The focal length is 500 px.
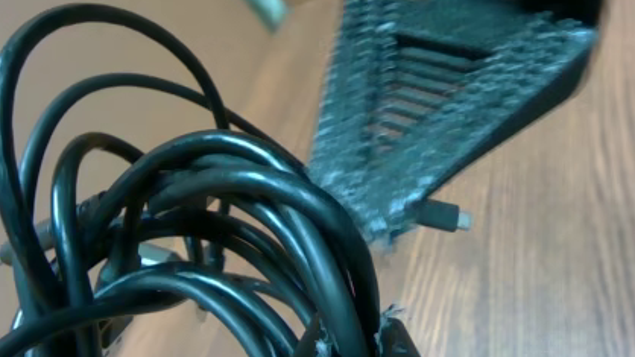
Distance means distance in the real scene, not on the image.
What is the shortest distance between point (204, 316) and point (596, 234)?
0.421 metres

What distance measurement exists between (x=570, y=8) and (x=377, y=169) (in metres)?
0.059

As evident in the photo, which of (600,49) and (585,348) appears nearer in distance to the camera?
(585,348)

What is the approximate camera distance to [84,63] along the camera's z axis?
64.1 cm

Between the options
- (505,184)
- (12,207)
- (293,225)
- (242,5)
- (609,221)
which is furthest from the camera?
(242,5)

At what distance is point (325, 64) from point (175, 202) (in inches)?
25.60

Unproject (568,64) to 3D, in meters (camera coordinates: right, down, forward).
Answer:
(0.054, -0.025, 0.101)

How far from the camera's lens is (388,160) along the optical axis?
98mm

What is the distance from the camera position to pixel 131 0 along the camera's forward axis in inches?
27.42

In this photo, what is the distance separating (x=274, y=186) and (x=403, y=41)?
52mm

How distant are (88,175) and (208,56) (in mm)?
249

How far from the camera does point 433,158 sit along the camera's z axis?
9.6 cm

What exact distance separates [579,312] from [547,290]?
0.094 feet

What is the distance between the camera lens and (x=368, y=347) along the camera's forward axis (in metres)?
0.085

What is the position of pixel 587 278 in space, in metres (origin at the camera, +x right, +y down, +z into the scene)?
(0.200, 0.075, 0.348)

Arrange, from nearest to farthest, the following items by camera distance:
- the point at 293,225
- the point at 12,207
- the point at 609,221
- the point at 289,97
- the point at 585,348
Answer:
the point at 293,225 → the point at 12,207 → the point at 585,348 → the point at 609,221 → the point at 289,97

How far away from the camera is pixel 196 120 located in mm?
768

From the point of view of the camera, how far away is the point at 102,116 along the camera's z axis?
651mm

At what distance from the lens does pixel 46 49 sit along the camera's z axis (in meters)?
0.607

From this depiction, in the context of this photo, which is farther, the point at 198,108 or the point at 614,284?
the point at 198,108

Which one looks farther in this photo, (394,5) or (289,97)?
(289,97)

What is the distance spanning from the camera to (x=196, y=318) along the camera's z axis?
587 millimetres

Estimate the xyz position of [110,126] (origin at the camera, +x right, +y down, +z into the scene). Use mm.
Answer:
(-263, -67, 659)
